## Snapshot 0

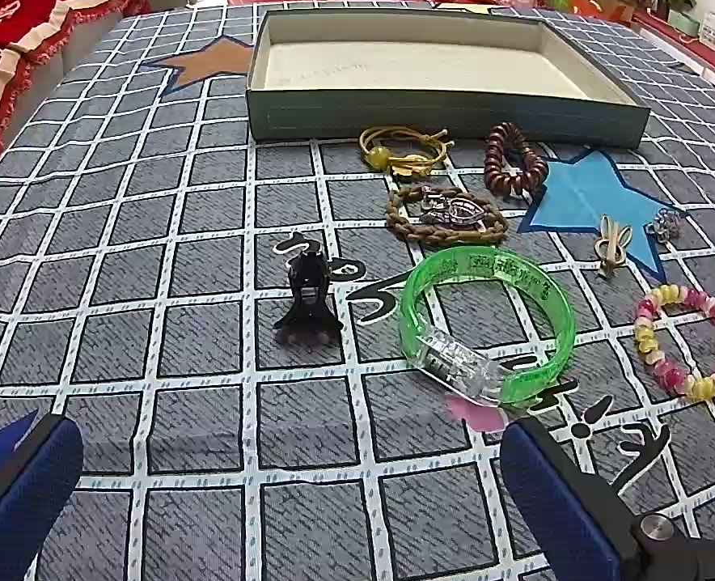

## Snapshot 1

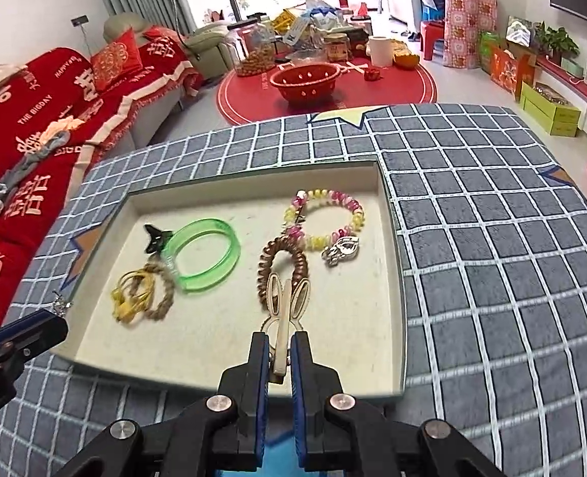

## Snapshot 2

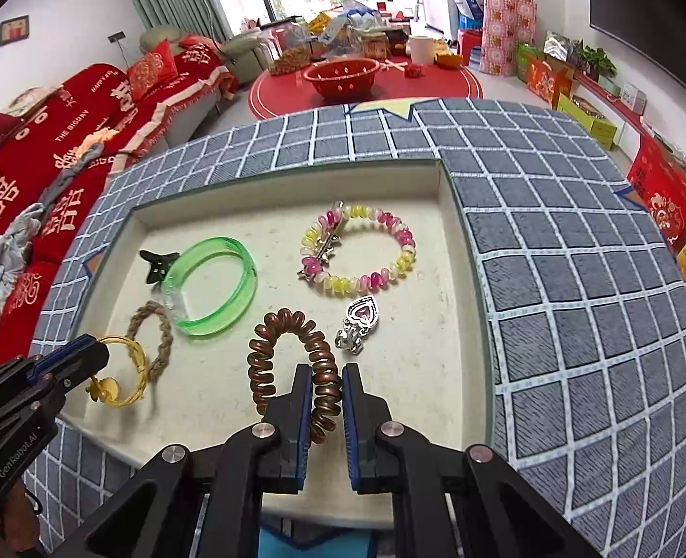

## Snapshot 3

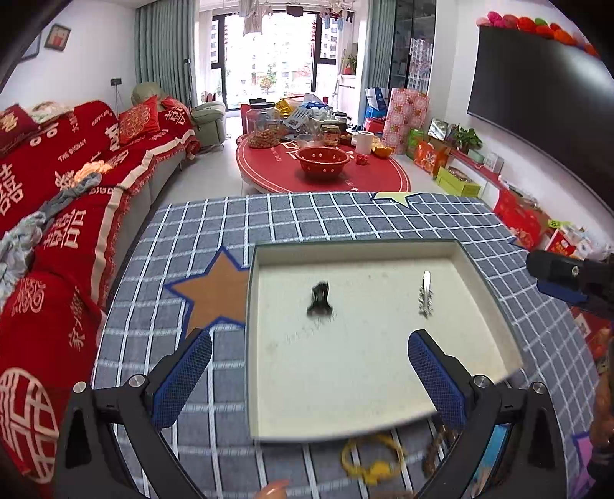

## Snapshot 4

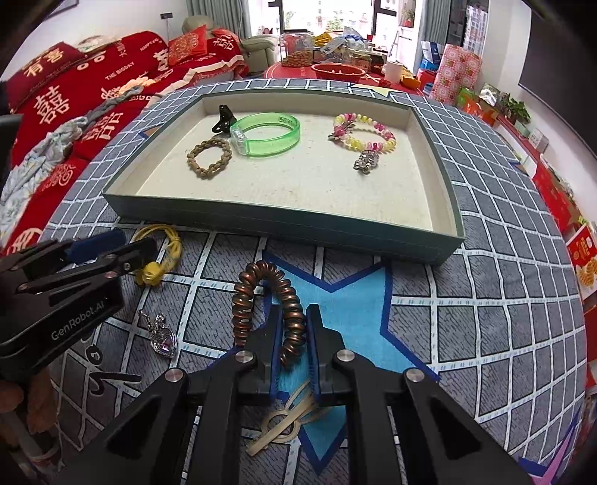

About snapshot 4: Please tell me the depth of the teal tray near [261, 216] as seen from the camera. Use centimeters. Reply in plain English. Measured from the camera, the teal tray near [261, 216] is 13.6 cm away.
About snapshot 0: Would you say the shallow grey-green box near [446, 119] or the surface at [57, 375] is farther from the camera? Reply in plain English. When the shallow grey-green box near [446, 119] and the surface at [57, 375] are compared by camera distance, the farther is the shallow grey-green box near [446, 119].
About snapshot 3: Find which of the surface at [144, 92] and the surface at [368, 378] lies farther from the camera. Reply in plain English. Of the surface at [144, 92] and the surface at [368, 378], the more remote from the camera is the surface at [144, 92].
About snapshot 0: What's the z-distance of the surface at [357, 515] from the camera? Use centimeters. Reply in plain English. The depth of the surface at [357, 515] is 14.8 cm.
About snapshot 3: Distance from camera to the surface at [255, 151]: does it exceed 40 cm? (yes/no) yes
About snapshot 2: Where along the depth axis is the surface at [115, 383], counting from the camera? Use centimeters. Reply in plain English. The estimated depth of the surface at [115, 383] from the camera is 13.7 cm.
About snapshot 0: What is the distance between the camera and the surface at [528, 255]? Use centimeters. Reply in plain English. From the look of it, the surface at [528, 255] is 24.1 cm from the camera.
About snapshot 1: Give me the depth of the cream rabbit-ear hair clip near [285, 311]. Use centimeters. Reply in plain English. From the lens, the cream rabbit-ear hair clip near [285, 311] is about 14.0 cm away.
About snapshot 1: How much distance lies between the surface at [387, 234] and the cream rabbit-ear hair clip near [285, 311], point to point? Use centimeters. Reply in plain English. Measured in 3D, the distance from the surface at [387, 234] to the cream rabbit-ear hair clip near [285, 311] is 14.2 cm.
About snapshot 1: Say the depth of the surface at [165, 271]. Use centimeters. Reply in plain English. Seen from the camera, the surface at [165, 271] lies at a depth of 27.8 cm.
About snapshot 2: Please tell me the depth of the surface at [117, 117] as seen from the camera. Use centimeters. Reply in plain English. Seen from the camera, the surface at [117, 117] lies at a depth of 121.4 cm.
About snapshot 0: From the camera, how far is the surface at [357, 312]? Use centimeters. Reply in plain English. From where the picture was taken, the surface at [357, 312] is about 21.0 cm away.
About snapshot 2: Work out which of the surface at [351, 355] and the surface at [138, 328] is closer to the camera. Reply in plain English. Measured from the camera, the closer of the surface at [351, 355] and the surface at [138, 328] is the surface at [351, 355].
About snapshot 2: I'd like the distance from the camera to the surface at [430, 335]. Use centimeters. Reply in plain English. The range from the camera to the surface at [430, 335] is 15.7 cm.
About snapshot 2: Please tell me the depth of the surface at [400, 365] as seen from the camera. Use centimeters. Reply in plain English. The camera is separated from the surface at [400, 365] by 15.0 cm.
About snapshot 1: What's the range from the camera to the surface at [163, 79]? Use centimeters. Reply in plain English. The camera sees the surface at [163, 79] at a depth of 163.5 cm.
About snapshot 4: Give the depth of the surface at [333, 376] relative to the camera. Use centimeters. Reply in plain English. The surface at [333, 376] has a depth from the camera of 6.7 cm.
